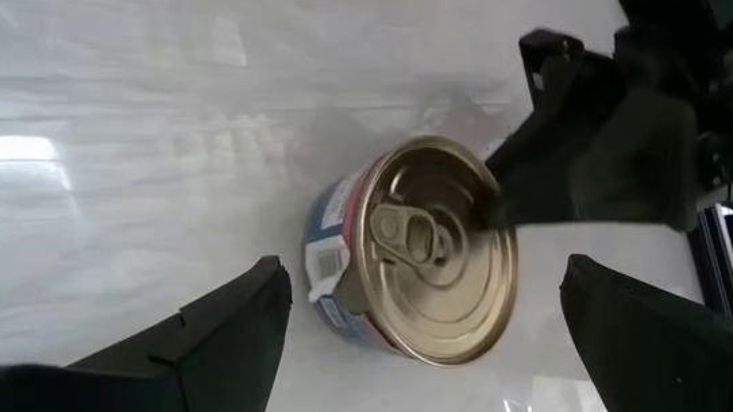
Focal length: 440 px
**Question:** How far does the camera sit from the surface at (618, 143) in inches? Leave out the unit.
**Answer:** 6

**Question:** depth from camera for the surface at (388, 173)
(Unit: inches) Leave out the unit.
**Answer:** 6

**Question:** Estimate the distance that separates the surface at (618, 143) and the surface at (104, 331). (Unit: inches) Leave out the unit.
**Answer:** 7

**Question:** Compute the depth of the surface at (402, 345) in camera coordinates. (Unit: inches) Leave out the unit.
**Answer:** 6

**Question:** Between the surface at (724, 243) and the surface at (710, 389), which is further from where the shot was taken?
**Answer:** surface at (724, 243)

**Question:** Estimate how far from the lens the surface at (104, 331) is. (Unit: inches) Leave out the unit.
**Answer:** 5

